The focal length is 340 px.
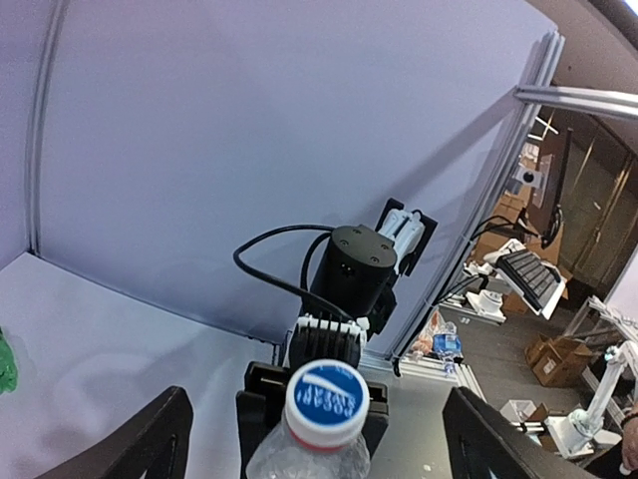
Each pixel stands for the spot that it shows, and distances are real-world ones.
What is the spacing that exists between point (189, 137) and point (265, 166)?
0.17m

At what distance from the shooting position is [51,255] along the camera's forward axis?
718 mm

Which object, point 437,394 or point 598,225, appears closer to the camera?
point 437,394

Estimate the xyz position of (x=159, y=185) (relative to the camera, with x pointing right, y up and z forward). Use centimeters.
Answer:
(-33.0, 10.6, 66.0)

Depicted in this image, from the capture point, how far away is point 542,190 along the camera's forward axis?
59.5cm

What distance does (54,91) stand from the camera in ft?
1.84

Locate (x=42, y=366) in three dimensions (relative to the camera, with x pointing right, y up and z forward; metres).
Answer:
(-0.495, -0.237, 0.442)

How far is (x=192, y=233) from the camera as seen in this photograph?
2.307ft

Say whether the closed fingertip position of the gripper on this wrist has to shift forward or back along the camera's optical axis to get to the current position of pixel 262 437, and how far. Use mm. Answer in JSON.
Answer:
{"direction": "forward", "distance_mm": 94}

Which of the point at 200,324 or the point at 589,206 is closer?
the point at 200,324

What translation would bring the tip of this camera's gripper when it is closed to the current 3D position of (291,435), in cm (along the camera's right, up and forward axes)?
(-1.0, -2.2, 1.8)

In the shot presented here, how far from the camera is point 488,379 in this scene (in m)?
2.23

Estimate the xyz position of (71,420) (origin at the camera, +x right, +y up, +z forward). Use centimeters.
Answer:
(-39.6, -29.9, 39.2)

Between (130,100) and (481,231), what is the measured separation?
0.80 metres

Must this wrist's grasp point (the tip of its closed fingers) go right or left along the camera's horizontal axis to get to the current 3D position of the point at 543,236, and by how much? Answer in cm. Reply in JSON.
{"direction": "right", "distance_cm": 41.4}

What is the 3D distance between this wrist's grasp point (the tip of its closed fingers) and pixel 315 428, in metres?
0.01

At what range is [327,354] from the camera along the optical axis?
6.20 inches

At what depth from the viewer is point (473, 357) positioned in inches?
96.44

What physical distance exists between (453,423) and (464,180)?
670 mm

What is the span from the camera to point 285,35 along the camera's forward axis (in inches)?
21.91

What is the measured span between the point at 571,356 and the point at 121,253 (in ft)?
10.53

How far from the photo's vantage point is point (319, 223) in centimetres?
70.3

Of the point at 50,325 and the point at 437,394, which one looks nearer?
the point at 50,325

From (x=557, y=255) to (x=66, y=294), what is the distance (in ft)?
15.24

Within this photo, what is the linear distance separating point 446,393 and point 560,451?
40.1cm

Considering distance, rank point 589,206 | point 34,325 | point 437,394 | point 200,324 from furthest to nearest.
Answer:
point 589,206, point 437,394, point 200,324, point 34,325

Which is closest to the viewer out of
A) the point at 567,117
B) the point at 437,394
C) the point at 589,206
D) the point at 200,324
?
the point at 200,324
